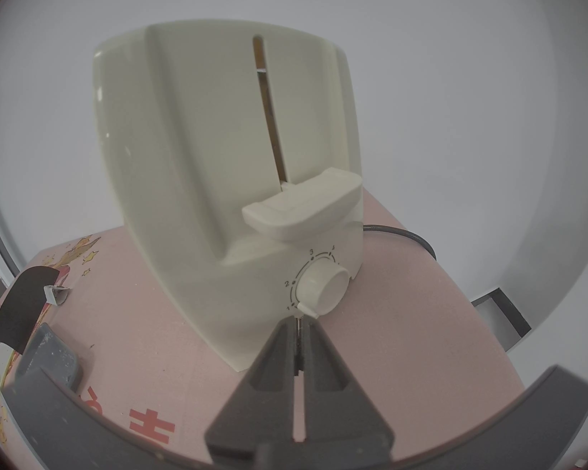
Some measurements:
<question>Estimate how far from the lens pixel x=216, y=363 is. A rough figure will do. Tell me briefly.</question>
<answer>Looks like 10cm.</answer>
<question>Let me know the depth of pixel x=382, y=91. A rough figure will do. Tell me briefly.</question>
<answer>Depth: 23cm.</answer>
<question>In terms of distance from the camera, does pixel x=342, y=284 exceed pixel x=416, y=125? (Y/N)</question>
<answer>N</answer>
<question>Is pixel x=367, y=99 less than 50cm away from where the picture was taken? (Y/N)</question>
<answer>Y</answer>
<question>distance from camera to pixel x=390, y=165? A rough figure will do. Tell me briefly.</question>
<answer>Close to 29cm.</answer>
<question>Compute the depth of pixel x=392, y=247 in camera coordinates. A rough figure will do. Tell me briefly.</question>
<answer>17cm, roughly.</answer>
